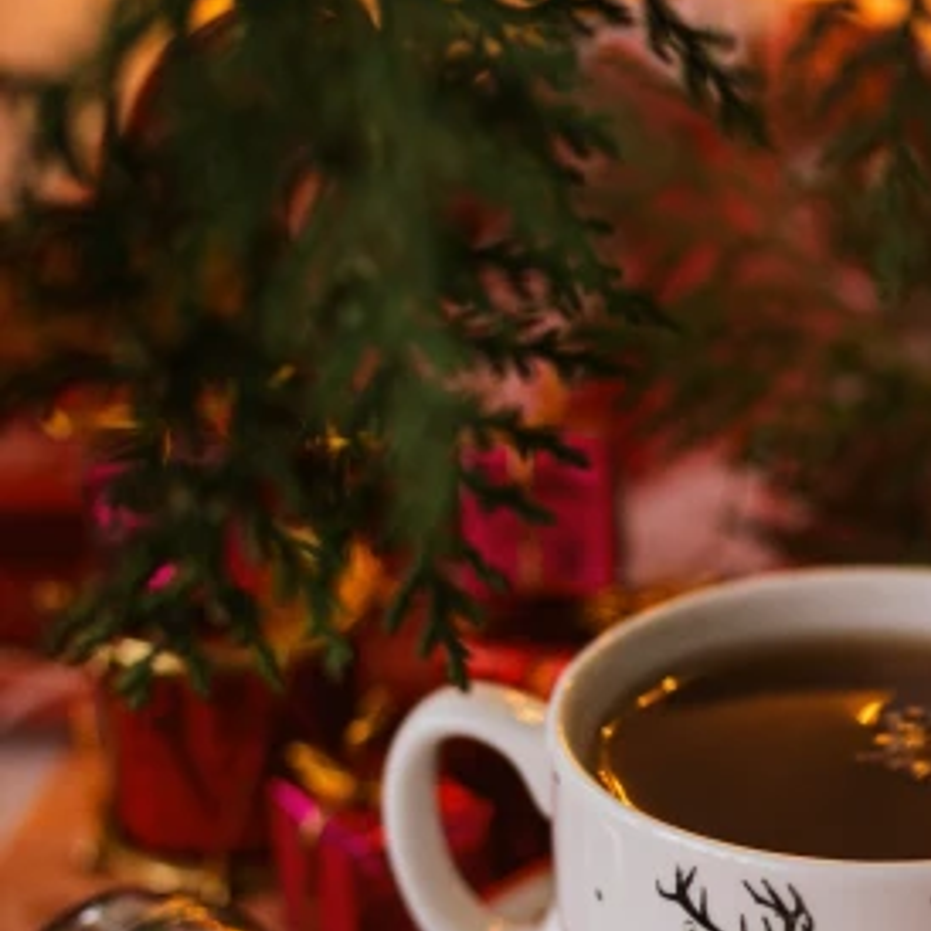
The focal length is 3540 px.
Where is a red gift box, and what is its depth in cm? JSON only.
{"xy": [358, 871], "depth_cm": 56.1}
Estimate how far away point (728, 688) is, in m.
0.527
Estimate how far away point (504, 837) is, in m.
0.576
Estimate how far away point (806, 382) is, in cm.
65.3
